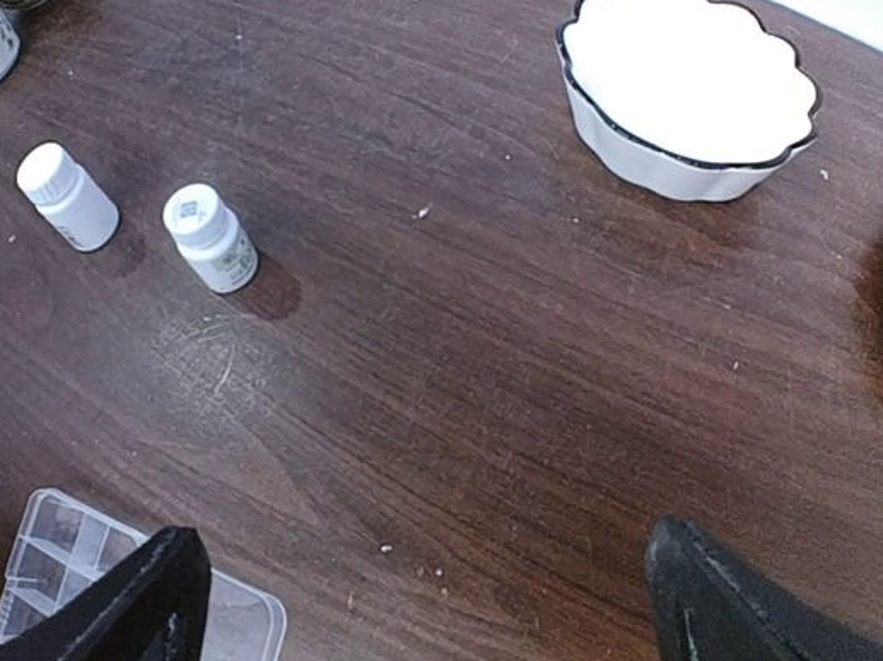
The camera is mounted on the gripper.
- The scalloped white bowl near <692, 103>: move left or right to align with the gripper?
- left
- Which lateral direction should the end effector move to get clear of the small white bottle near <52, 180>?
- right
- If the gripper travels 10 inches the way it's pointing, do its fingertips pass the point level with the small white bottle near <52, 180>? (yes/no)
- yes
- Will the fingertips go beyond the scalloped white bowl near <692, 103> if the gripper is pushed forward 20 inches? (yes/no)
- yes
